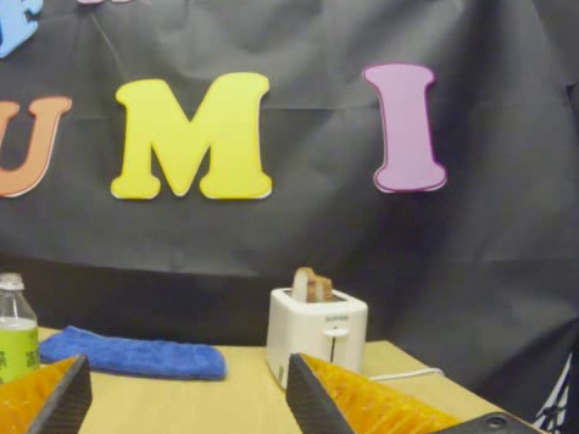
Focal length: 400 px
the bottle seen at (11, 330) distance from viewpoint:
0.32 metres.
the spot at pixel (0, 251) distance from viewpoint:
0.73 metres.
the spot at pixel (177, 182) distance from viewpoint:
0.78 metres.
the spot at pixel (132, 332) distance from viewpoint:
0.76 metres.
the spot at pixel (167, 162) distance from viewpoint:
0.78 metres.
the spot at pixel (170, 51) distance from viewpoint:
0.81 metres.
